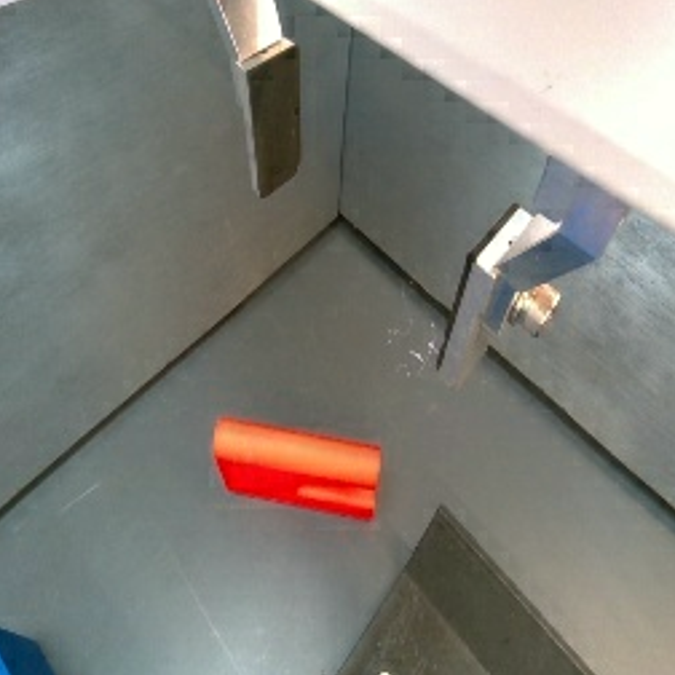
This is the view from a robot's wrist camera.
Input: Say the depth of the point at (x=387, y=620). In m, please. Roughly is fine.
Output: 0.25 m
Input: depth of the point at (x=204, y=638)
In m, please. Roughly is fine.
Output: 0.25 m
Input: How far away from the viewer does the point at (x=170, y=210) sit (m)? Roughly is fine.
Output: 0.32 m
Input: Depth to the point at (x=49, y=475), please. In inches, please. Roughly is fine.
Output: 11 in
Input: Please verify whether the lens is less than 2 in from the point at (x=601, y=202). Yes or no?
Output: No
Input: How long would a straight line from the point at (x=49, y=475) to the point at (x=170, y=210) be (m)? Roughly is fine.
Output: 0.17 m
